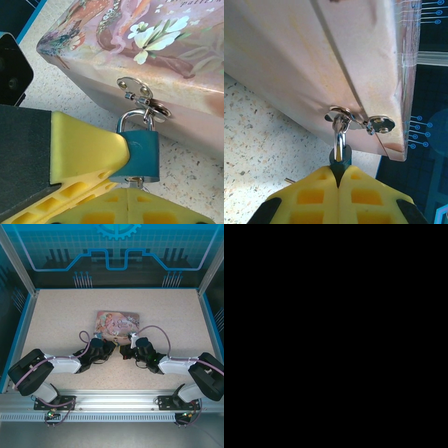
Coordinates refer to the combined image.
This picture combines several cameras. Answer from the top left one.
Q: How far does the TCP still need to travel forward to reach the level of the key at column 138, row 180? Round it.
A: 1cm
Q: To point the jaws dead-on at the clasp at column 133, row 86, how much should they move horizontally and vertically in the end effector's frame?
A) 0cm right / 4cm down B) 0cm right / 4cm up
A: B
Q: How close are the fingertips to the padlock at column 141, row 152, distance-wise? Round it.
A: 2cm
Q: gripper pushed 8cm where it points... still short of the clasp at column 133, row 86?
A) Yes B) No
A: B
